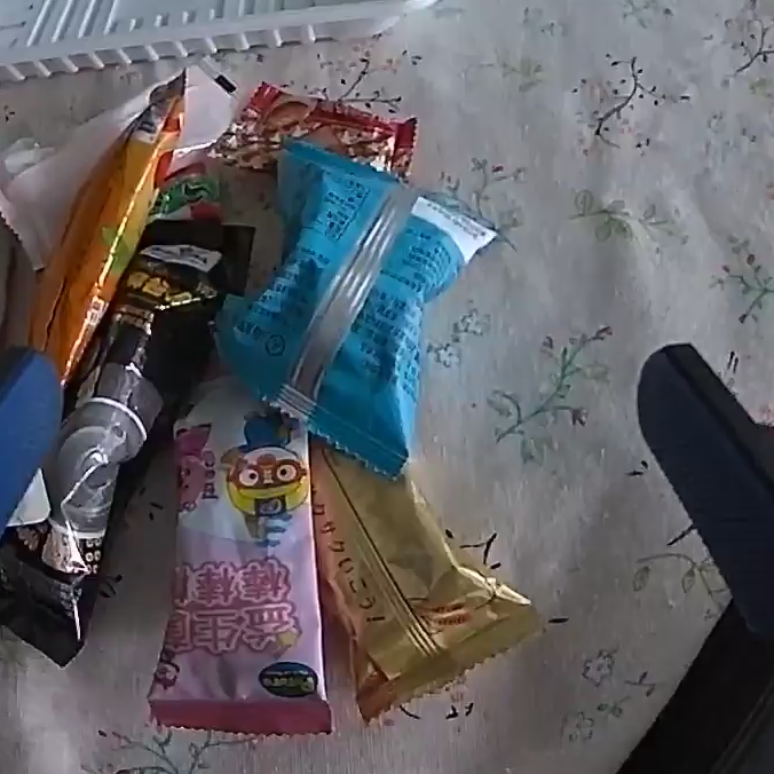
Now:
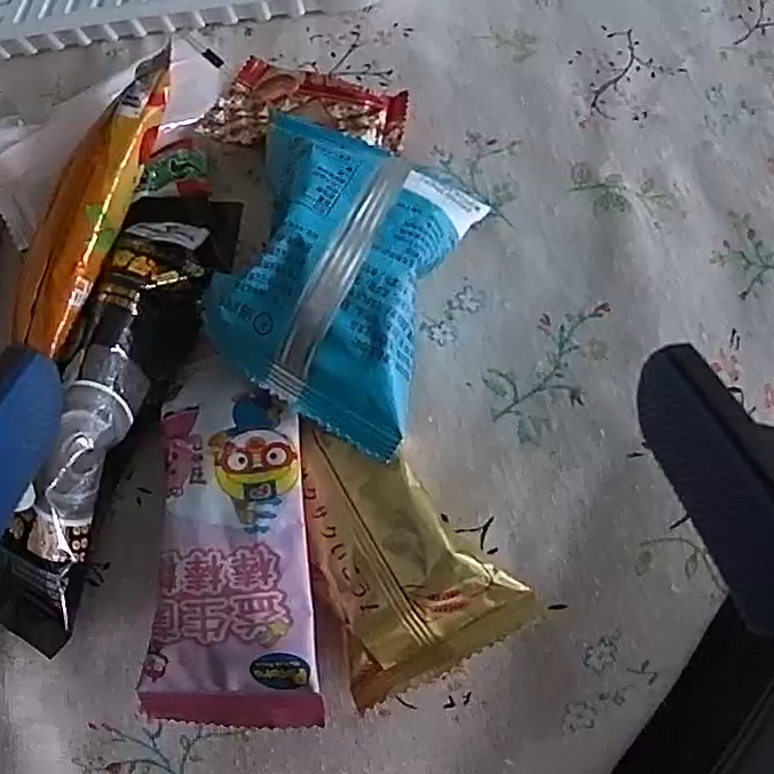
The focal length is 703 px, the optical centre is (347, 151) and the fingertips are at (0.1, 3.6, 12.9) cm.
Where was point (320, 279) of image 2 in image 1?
[330, 303]
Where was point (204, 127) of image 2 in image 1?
[216, 152]
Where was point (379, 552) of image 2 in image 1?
[385, 567]
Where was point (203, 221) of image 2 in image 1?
[216, 244]
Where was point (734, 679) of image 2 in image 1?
[734, 682]
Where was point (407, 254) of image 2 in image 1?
[415, 279]
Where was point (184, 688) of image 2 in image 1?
[195, 696]
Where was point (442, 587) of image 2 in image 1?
[446, 600]
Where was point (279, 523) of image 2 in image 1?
[289, 538]
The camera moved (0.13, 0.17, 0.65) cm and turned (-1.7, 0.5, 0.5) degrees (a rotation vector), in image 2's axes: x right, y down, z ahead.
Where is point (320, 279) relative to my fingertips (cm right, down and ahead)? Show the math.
Match in image 1: (330, 303)
Lens distortion: small
Without the rotation = (330, 303) rotated by (1.7, -0.5, -0.5) degrees = (325, 282)
Shift in x = 325 - 320 = 5 px, too small to triangulate
Depth ≈ 17.5 cm
Right of the camera = (x - centre x) · depth / focal length = (320 - 347) · 17.5 / 703 = -0.7 cm
Down from the camera = (y - centre y) · depth / focal length = (279 - 151) · 17.5 / 703 = 3.2 cm
From the fingertips = (right, down, depth) - fingertips = (-0.7, 3.2, 17.5) - (0.1, 3.6, 12.9) = (-0.8, -0.4, 4.6) cm
Would closing now pinch that exact spot? no
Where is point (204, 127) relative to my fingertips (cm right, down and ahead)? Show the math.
Match in image 1: (216, 152)
Lens distortion: small
Without the rotation = (216, 152) rotated by (1.7, -0.5, -0.5) degrees = (210, 132)
Shift in x = 210 - 204 = 6 px, too small to triangulate
Depth ≈ 25.7 cm
Right of the camera = (x - centre x) · depth / focal length = (204 - 347) · 25.7 / 703 = -5.2 cm
Down from the camera = (y - centre y) · depth / focal length = (127 - 151) · 25.7 / 703 = -0.9 cm
From the fingertips = (right, down, depth) - fingertips = (-5.2, -0.9, 25.7) - (0.1, 3.6, 12.9) = (-5.3, -4.5, 12.8) cm
Would closing now pinch that exact spot? no
